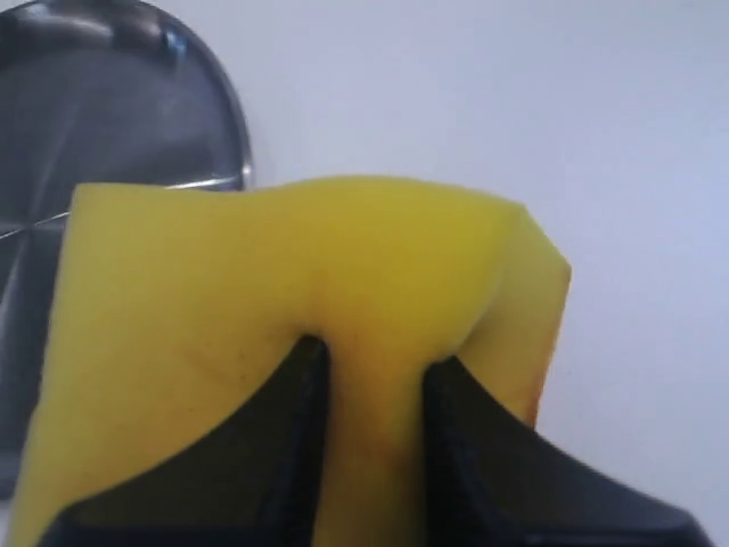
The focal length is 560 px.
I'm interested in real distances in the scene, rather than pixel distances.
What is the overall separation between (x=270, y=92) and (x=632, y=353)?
200mm

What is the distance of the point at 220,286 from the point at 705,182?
0.189 meters

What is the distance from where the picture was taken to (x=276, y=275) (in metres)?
0.128

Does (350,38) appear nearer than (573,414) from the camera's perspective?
No

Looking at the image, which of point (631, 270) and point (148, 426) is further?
point (631, 270)

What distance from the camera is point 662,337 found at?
0.663 feet

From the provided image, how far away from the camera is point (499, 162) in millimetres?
239

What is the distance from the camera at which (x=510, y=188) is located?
0.234 m

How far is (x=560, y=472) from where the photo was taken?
0.222 ft

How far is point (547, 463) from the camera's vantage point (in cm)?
7.0

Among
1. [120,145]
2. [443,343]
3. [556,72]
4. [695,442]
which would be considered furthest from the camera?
[120,145]

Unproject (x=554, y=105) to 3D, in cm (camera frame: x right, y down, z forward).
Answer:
(8.2, -6.2, 24.2)

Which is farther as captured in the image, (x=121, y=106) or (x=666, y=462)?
(x=121, y=106)

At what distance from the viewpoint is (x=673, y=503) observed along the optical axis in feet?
0.602

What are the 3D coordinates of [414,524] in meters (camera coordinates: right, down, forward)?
(0.009, 0.047, 0.097)

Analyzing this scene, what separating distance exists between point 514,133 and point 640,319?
0.091m

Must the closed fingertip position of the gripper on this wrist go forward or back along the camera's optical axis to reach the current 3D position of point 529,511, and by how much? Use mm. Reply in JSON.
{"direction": "back", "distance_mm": 64}

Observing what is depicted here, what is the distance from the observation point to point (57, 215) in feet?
0.961

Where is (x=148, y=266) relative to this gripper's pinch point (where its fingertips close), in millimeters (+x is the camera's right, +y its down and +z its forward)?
(-55, -30, 20)

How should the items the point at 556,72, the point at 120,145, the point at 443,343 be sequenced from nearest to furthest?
the point at 443,343 → the point at 556,72 → the point at 120,145

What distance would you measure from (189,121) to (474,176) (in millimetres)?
146

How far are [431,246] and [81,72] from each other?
28.2cm

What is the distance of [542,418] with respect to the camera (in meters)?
0.202

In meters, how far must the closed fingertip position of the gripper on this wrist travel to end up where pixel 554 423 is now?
0.108

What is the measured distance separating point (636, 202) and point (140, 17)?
259mm

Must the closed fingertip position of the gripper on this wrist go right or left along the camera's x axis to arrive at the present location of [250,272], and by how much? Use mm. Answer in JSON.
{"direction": "left", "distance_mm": 28}

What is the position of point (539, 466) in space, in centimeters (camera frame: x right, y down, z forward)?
(2.1, 2.6, 6.9)
